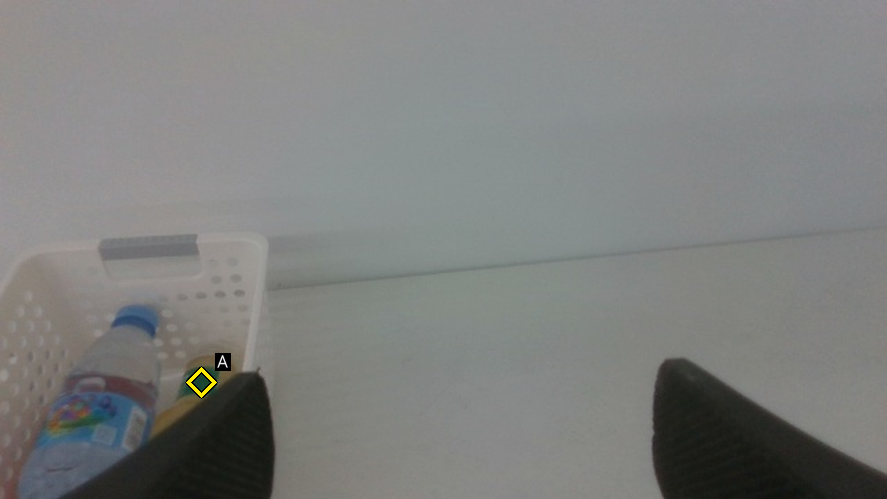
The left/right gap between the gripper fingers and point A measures twenty centimetres left.
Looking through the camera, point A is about fifty centimetres away.
